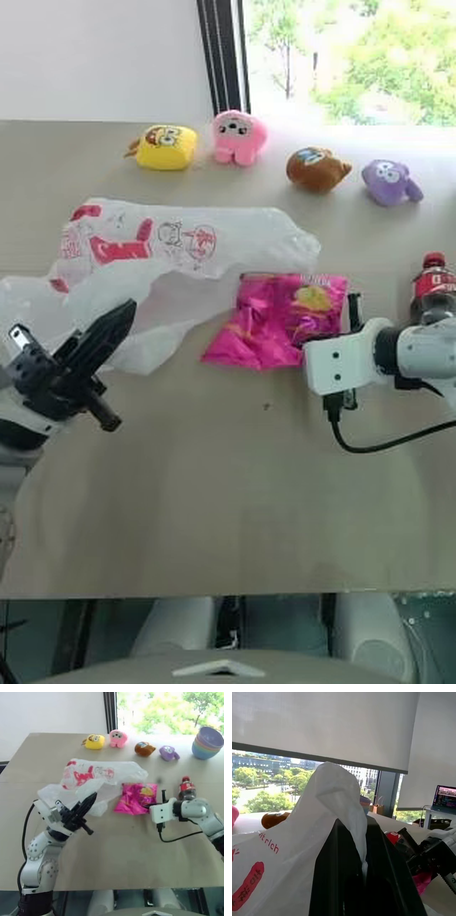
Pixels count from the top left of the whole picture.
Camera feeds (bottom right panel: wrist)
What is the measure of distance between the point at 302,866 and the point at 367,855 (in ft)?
0.149

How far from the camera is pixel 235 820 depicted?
0.507m

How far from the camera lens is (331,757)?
100.5cm

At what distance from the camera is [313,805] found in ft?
0.363

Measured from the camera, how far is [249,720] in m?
0.763

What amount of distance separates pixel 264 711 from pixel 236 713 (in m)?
0.111

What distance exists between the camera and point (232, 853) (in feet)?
0.497

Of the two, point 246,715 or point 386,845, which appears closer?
point 386,845

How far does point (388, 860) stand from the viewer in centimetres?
6.3

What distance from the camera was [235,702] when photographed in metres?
0.716

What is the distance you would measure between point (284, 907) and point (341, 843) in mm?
54

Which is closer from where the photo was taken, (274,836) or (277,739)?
(274,836)

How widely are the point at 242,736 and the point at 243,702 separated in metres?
0.137

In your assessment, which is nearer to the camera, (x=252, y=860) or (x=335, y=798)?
(x=335, y=798)

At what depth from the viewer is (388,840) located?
2.72 inches

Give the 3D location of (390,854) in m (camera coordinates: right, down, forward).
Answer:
(0.016, 0.017, 0.064)

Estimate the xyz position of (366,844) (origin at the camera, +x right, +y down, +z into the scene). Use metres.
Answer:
(0.008, 0.015, 0.069)
